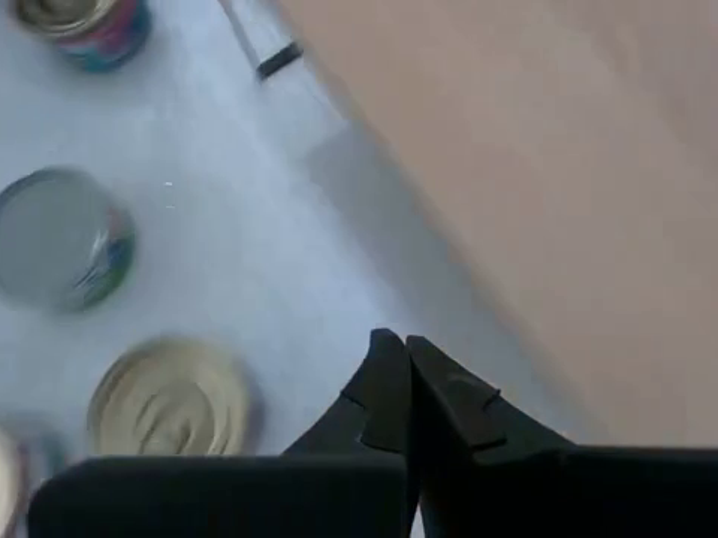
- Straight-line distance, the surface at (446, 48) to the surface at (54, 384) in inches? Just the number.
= 12
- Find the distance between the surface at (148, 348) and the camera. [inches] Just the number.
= 10
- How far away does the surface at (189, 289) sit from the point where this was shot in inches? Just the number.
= 12
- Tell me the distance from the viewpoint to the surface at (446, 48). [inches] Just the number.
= 6
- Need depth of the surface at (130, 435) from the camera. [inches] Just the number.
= 10
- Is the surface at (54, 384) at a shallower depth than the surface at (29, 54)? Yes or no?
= yes
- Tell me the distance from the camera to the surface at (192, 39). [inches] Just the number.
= 14
